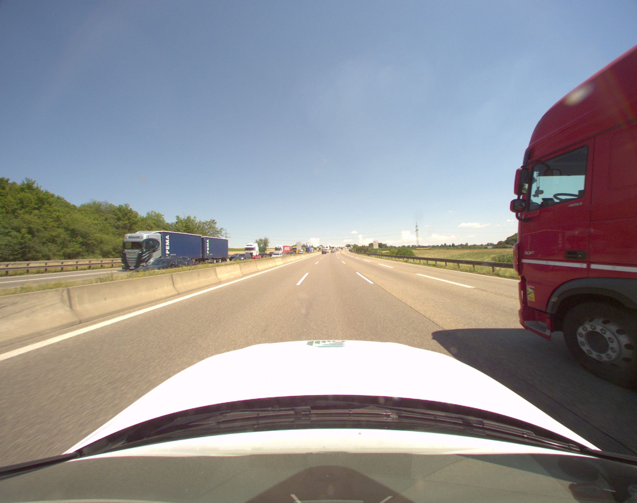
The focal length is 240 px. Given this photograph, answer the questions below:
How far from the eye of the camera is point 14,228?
2840cm

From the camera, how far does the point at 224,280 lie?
42.2 feet

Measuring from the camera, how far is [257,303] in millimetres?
7211

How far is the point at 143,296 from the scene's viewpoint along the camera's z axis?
7311 mm

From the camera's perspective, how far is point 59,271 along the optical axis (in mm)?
23353

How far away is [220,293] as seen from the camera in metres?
9.13

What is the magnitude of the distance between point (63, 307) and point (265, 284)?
22.5ft

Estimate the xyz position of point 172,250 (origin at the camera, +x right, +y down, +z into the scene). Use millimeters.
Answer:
(-17087, 48, 26993)

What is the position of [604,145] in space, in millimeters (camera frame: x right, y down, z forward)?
(3356, -1237, 2845)

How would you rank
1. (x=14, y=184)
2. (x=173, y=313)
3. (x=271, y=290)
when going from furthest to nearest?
(x=14, y=184) → (x=271, y=290) → (x=173, y=313)

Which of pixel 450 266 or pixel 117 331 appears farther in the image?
pixel 450 266

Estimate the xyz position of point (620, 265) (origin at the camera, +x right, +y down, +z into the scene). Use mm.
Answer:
(3243, 163, 2595)

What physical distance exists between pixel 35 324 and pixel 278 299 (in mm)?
5190

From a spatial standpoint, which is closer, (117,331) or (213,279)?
(117,331)

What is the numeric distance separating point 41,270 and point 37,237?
895cm

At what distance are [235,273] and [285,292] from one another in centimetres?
704

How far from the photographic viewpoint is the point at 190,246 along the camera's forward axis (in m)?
30.4

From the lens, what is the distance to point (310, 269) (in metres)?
19.8

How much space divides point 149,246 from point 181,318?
74.0 ft

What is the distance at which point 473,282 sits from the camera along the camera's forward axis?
11184 millimetres

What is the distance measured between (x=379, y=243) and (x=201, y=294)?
5504cm

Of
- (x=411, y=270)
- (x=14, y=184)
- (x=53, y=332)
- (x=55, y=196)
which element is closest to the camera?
(x=53, y=332)
